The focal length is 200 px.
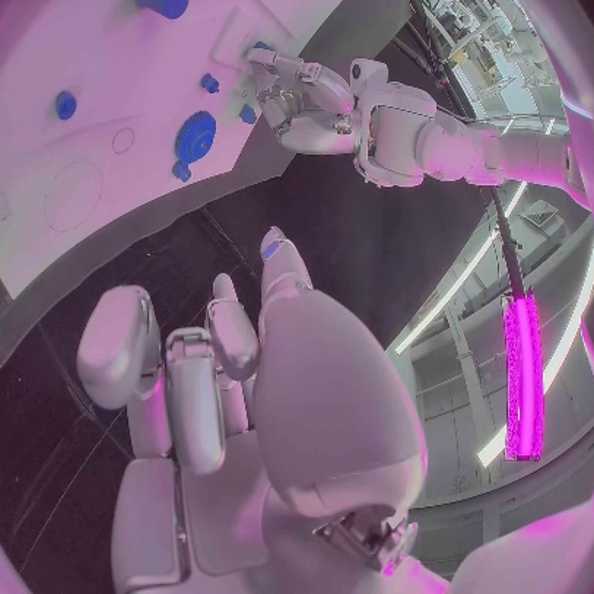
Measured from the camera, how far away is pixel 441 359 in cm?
248.1

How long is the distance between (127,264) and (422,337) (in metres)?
3.37

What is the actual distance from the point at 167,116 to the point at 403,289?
129.3 cm

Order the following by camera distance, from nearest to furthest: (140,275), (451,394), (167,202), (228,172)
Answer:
(167,202) < (228,172) < (140,275) < (451,394)

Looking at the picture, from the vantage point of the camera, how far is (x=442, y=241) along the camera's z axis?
3.387 feet

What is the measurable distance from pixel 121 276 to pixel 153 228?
520mm

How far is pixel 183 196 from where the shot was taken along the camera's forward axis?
295 millimetres

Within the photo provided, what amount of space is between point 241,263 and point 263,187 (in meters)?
0.34

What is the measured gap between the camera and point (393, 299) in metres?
1.18

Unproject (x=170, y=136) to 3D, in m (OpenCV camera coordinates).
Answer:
(-0.145, -0.155, 0.173)

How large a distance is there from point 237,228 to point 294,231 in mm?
302

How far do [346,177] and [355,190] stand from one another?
2.78 inches

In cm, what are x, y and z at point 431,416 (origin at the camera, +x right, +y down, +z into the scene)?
(201.4, 137.2, 232.4)

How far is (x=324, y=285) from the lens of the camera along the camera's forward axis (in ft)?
3.71

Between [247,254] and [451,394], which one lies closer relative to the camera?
[247,254]

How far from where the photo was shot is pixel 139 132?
130 mm

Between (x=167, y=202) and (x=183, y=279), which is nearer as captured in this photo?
(x=167, y=202)

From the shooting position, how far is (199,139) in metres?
0.20

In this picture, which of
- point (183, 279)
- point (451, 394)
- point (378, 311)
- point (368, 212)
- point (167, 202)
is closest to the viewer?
point (167, 202)

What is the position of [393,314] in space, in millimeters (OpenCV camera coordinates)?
(638, 87, 1219)

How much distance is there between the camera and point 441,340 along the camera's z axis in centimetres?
254.4

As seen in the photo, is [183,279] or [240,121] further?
[183,279]

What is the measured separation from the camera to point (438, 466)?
191.1 centimetres
